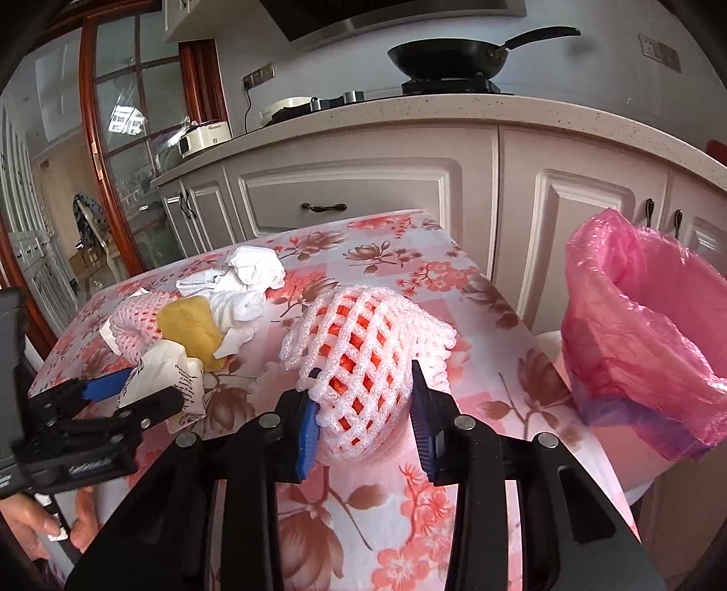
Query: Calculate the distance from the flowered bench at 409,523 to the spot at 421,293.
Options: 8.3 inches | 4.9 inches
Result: 8.3 inches
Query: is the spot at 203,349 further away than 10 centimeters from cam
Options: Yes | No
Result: Yes
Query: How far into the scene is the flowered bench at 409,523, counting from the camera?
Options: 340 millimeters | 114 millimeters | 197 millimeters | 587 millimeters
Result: 114 millimeters
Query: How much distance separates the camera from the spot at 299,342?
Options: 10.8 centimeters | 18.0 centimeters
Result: 10.8 centimeters
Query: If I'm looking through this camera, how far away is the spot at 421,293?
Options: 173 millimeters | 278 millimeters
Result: 278 millimeters
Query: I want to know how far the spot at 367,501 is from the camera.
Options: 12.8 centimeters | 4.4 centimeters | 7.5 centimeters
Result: 12.8 centimeters
